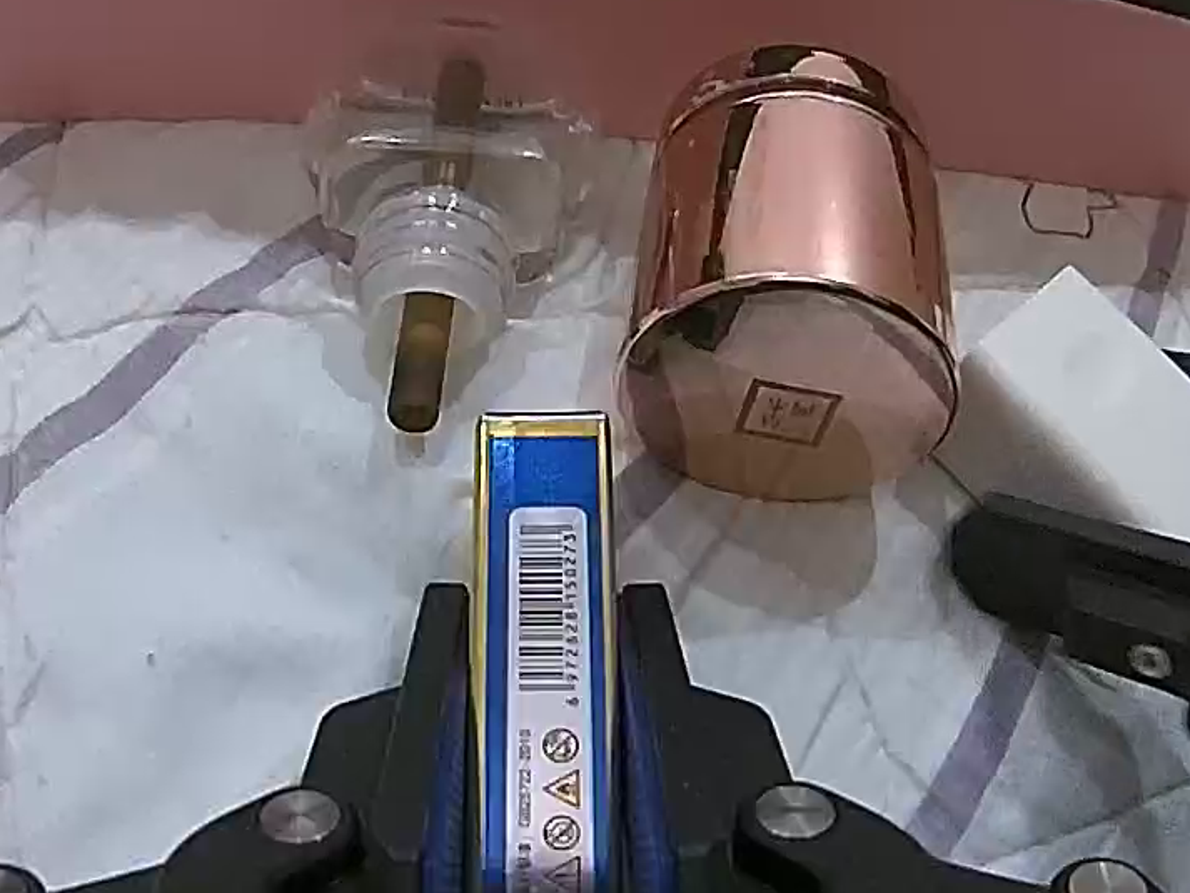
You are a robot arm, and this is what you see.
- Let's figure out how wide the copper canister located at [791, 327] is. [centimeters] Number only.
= 4.1
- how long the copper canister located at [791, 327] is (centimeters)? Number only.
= 6.7
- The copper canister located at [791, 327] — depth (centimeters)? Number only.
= 12.2
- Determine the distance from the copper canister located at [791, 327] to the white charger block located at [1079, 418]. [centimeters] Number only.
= 5.1
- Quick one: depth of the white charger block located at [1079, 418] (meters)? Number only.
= 0.135
